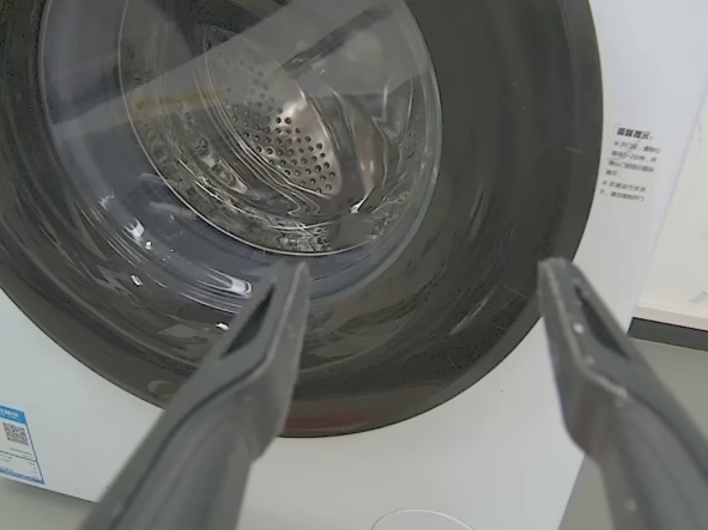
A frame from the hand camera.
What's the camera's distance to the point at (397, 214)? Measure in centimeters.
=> 43.4 cm, roughly.
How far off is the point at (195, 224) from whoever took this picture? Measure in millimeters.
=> Around 522 mm.
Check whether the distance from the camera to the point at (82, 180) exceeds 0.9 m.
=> No
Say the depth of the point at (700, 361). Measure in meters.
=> Approximately 1.018 m.
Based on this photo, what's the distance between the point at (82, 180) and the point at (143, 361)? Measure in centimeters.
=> Looks like 15.6 cm.
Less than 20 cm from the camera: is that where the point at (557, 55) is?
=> No
